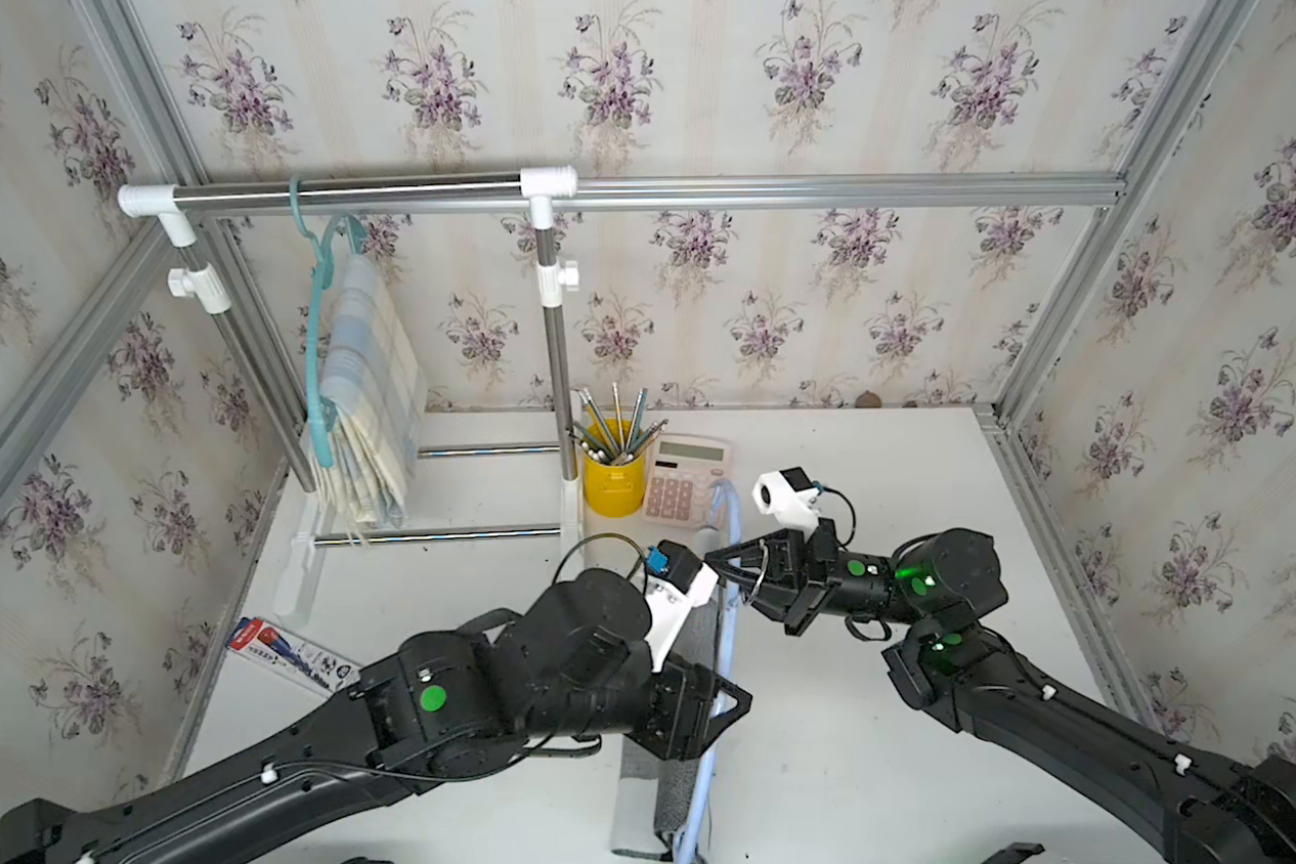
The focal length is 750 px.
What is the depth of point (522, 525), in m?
1.056
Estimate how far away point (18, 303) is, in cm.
71.0
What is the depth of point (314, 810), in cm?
41.2
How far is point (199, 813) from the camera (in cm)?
40.3
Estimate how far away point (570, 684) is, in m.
0.461
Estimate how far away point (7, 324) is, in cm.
69.7
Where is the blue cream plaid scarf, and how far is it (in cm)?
(374, 401), 84.9 cm
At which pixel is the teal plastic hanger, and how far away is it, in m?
(326, 412), 0.775 m
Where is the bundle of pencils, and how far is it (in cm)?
(615, 436), 107.0 cm
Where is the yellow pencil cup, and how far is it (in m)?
(609, 490), 1.035 m
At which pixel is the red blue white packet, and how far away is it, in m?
(265, 644), 0.947 m
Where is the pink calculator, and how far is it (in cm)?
(681, 470), 112.5 cm
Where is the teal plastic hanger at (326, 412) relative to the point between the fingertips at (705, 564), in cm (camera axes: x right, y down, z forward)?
-38.0, -14.3, 13.6
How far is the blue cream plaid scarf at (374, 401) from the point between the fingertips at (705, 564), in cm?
44.3
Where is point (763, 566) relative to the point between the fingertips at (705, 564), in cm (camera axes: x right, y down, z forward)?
5.4, 0.5, 3.1
